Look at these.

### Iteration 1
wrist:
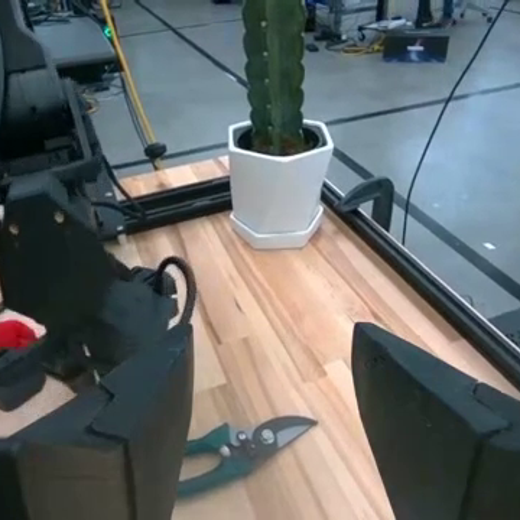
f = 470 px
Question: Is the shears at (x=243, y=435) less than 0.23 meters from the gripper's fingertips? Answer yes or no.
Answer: No


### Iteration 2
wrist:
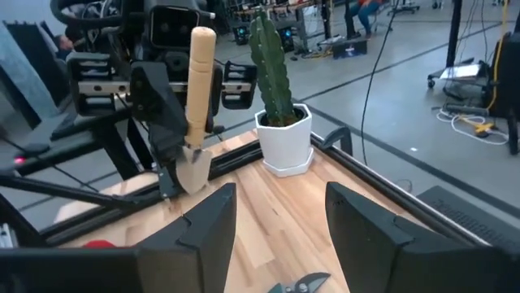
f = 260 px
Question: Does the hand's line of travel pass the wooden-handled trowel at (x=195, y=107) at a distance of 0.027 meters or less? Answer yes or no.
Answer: No

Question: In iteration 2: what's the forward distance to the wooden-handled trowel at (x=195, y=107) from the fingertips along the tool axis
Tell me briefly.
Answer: Approximately 0.106 meters.

